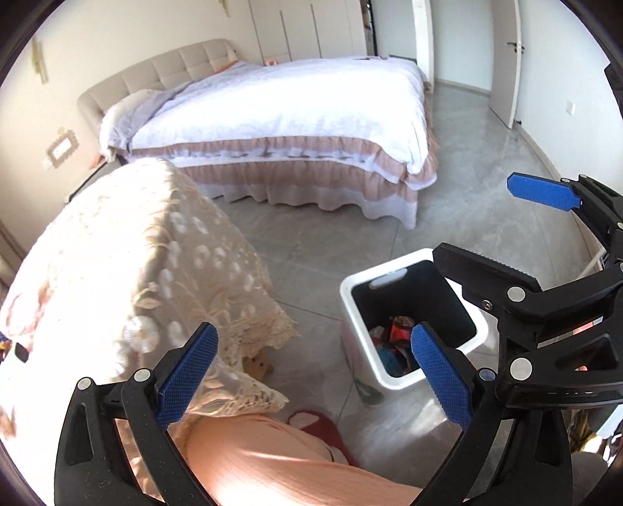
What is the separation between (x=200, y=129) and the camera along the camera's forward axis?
816mm

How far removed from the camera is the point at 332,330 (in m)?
0.659

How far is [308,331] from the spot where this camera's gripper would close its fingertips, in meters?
0.563

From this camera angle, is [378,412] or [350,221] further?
[350,221]

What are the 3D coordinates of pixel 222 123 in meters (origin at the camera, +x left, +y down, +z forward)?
(0.346, -0.526, 0.759)

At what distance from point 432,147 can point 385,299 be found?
18.08 inches

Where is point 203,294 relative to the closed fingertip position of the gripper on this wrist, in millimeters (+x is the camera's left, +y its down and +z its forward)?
(109, -1, 92)

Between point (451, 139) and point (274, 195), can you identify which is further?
point (451, 139)

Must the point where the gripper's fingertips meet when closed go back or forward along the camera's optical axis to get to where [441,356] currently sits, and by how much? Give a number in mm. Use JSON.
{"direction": "back", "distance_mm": 52}

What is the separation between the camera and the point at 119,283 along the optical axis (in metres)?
0.139

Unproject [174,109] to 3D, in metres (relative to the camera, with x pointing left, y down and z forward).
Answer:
(0.779, -0.849, 0.983)

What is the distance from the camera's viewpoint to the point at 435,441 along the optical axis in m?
0.415

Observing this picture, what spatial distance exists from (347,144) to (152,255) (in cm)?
63.5

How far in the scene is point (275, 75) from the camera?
97.6 cm

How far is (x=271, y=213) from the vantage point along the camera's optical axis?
1.019 m

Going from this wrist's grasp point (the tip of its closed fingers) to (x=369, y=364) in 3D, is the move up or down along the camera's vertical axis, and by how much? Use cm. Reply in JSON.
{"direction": "down", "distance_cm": 11.7}

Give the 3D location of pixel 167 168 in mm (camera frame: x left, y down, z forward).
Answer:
(199, -126, 268)

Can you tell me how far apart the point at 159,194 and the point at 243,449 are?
0.266m

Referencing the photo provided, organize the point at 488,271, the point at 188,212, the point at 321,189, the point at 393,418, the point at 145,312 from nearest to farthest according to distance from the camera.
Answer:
the point at 488,271, the point at 145,312, the point at 188,212, the point at 393,418, the point at 321,189

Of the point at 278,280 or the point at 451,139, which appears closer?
the point at 278,280

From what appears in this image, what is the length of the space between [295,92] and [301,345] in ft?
2.511

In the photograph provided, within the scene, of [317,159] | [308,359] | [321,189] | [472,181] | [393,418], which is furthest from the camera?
[472,181]

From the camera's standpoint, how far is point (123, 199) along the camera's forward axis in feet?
0.805

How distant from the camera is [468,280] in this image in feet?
0.273

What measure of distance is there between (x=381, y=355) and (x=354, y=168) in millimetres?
566

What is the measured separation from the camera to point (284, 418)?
20.35 inches

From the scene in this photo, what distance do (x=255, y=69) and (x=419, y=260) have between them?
2.493m
